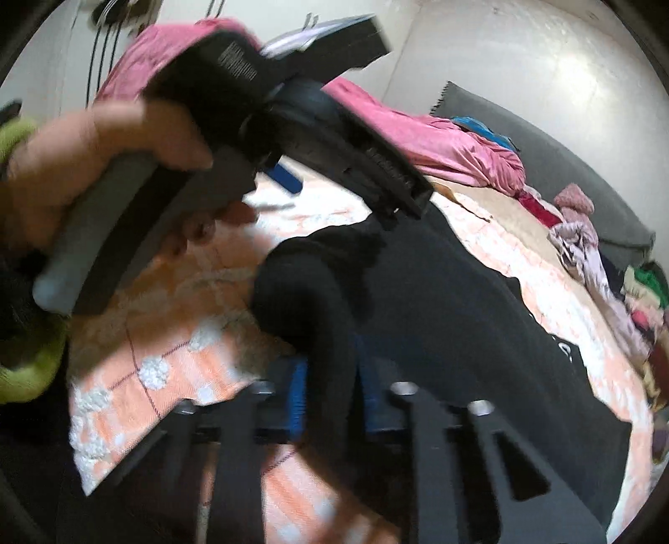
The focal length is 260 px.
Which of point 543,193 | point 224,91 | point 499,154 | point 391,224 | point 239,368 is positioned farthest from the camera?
point 543,193

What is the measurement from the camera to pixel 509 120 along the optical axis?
4.493 feet

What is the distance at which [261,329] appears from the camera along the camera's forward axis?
0.13 metres

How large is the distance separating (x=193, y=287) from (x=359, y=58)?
159 millimetres

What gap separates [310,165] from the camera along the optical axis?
0.378 ft

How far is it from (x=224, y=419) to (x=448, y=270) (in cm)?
17.6

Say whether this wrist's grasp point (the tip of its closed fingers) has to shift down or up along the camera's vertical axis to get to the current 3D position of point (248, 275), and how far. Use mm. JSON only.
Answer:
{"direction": "up", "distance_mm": 37}

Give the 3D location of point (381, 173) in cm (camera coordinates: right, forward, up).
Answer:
(2.0, 9.9, 4.2)

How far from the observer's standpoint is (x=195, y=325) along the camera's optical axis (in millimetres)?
126

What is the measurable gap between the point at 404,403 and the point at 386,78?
304.5cm

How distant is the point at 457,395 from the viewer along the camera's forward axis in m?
0.11

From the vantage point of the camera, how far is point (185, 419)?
61 mm

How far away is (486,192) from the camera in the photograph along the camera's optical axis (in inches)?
35.35

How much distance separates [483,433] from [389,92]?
10.054 ft

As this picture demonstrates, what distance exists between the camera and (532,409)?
108mm

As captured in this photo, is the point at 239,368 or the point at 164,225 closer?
the point at 164,225

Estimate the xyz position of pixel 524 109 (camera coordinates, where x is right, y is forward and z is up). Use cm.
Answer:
(157.4, 132.2, 136.0)

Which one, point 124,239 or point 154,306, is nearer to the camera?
point 124,239

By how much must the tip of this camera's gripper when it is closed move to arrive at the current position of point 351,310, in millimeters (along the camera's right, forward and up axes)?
(9, 10, 17)

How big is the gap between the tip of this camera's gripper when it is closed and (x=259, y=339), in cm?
4.1

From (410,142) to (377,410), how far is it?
26.02 inches

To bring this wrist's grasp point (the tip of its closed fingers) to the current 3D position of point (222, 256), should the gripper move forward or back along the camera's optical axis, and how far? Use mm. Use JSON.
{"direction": "forward", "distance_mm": 37}

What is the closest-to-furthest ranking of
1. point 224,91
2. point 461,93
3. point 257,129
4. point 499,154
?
point 224,91 → point 257,129 → point 499,154 → point 461,93

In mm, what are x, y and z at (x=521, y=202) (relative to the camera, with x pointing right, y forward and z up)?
(1191, 1252, 461)

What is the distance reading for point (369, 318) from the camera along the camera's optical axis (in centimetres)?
13.8
